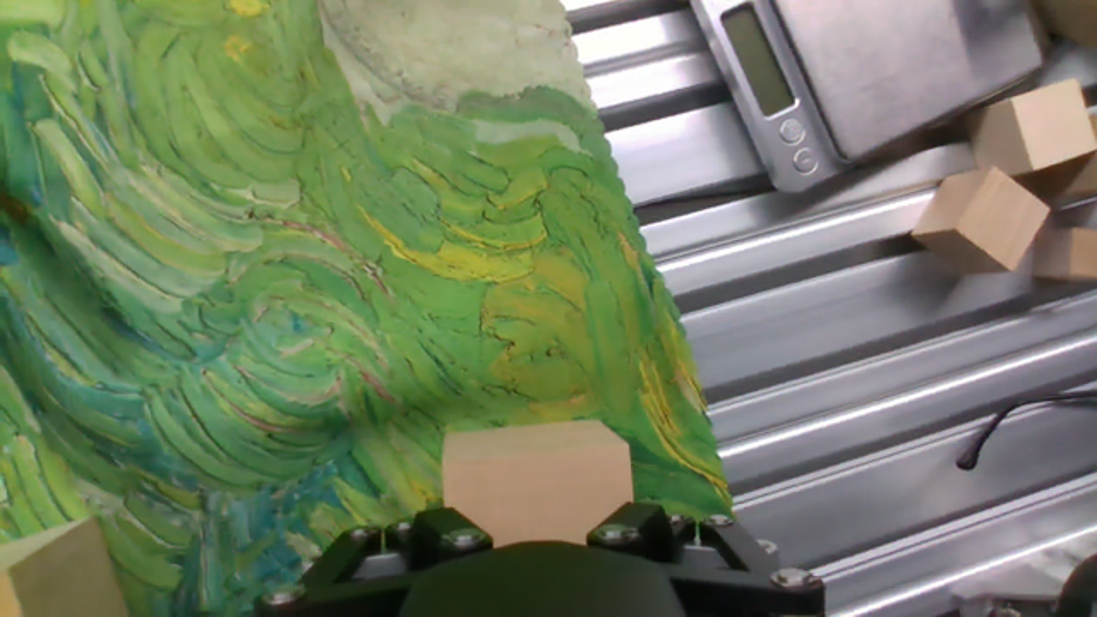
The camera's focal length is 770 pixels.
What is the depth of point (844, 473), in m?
0.321
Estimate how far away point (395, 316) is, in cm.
28.8
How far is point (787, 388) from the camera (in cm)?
31.8
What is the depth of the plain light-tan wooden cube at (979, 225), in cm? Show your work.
True size ≈ 4.0 cm
Endpoints: (953, 267), (1008, 179)
Apparent size = √((1008 − 953)² + (267 − 179)²) = 104 px
Distance from the camera = focal length × true size / apparent size = 770 × 4.0 / 104 = 29.6 cm
